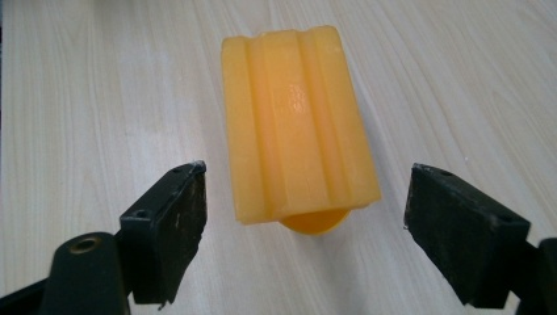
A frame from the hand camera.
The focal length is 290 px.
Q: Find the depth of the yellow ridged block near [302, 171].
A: Roughly 0.139 meters from the viewpoint.
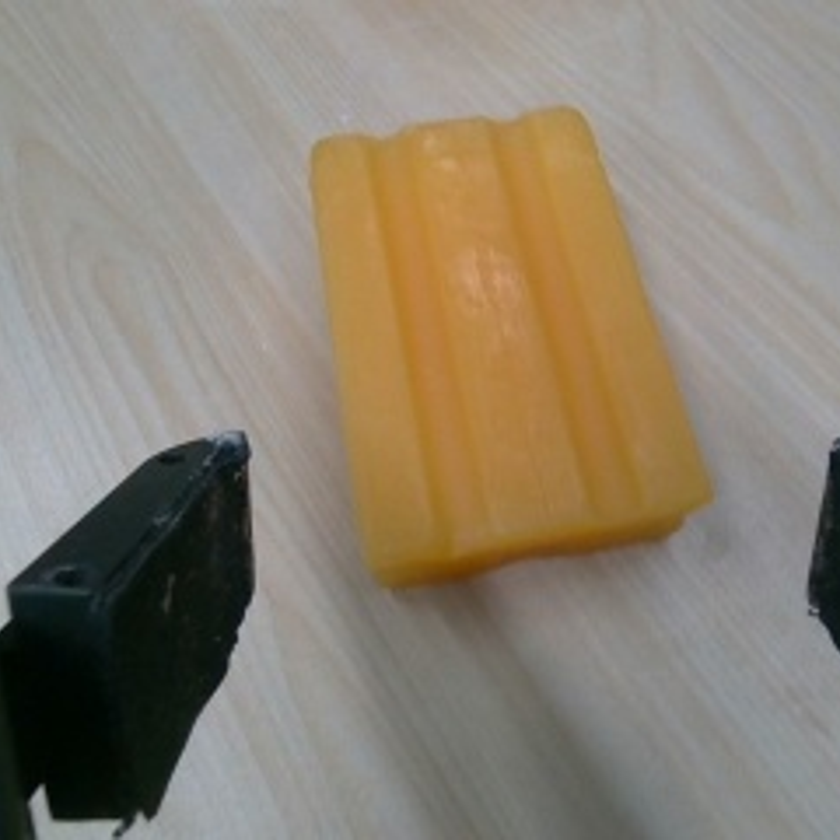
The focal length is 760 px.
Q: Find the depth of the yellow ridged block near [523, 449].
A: Roughly 0.154 meters from the viewpoint.
